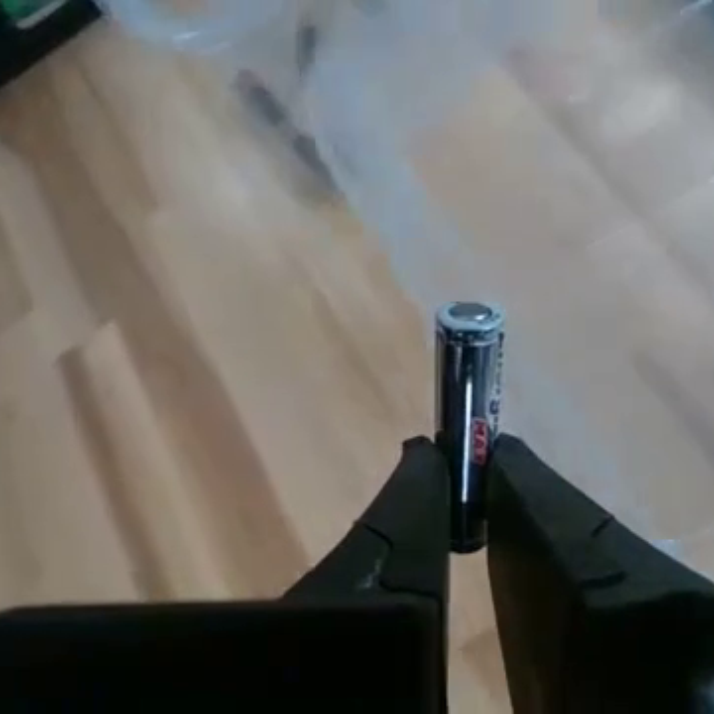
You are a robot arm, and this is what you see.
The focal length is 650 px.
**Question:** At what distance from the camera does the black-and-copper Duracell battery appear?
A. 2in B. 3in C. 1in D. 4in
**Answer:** D

